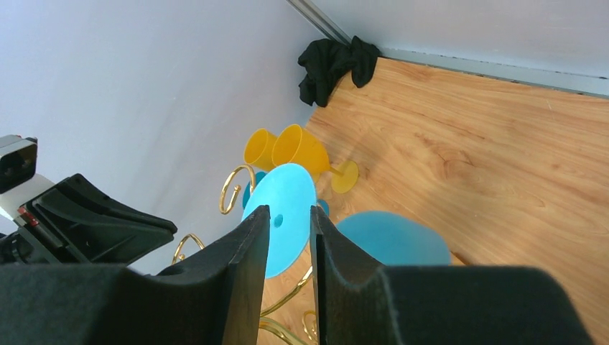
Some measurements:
### Tool tip moves 12 cm along its heading. Still short of the yellow goblet at 299,152 afterwards?
Yes

